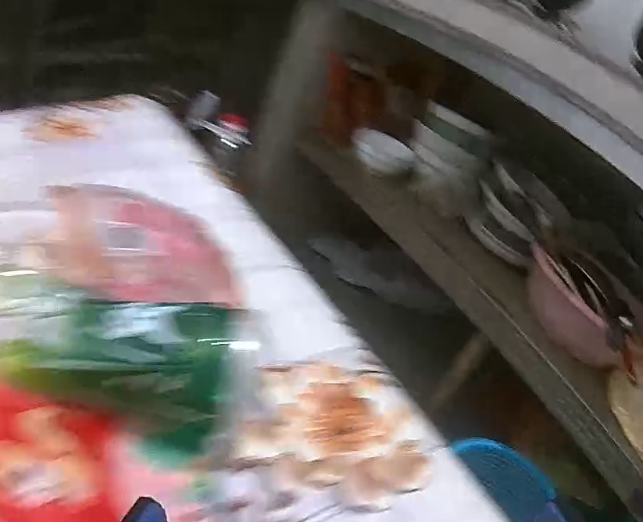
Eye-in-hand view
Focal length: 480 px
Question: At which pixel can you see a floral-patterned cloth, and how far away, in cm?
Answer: (346, 445), 27 cm

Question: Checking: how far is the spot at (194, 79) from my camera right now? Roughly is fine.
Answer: 137 cm

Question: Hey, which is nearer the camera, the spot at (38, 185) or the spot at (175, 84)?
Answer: the spot at (38, 185)

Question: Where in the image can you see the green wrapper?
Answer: (135, 359)

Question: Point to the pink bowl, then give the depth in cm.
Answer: (569, 305), 65 cm

